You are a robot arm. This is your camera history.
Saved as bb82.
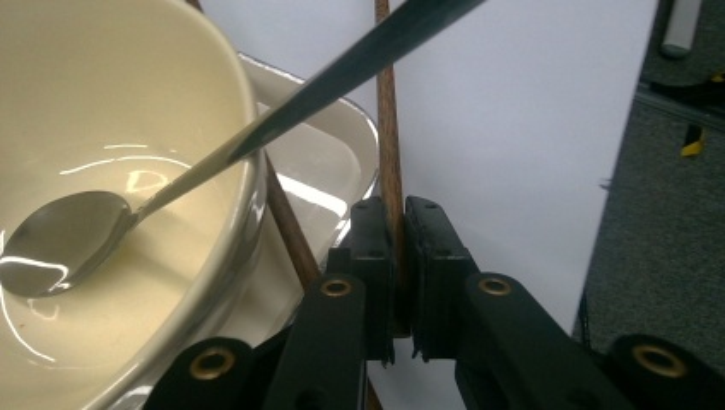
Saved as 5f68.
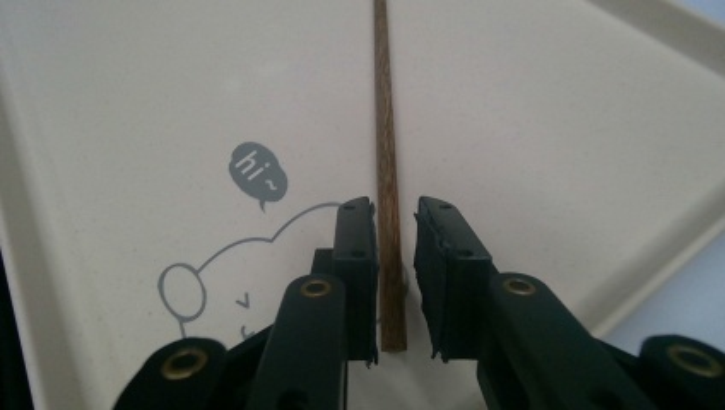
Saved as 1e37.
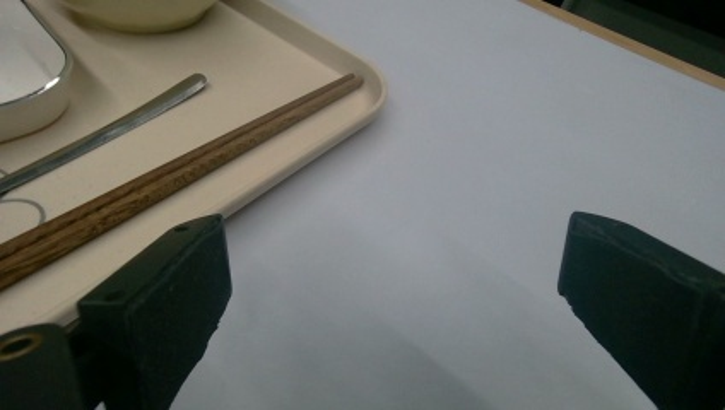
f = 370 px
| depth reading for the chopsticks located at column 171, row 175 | 14.4 cm |
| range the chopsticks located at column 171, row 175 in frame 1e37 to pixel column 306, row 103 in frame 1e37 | 7.4 cm |
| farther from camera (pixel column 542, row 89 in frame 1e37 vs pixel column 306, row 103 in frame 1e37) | pixel column 542, row 89 in frame 1e37 |
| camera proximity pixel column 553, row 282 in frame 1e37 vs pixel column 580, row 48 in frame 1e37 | pixel column 553, row 282 in frame 1e37 |
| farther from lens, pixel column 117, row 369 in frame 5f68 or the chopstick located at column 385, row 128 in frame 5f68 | the chopstick located at column 385, row 128 in frame 5f68 |
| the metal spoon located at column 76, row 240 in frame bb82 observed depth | 11.8 cm |
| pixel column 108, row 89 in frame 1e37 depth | 17.6 cm |
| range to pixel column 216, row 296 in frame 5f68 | 12.4 cm |
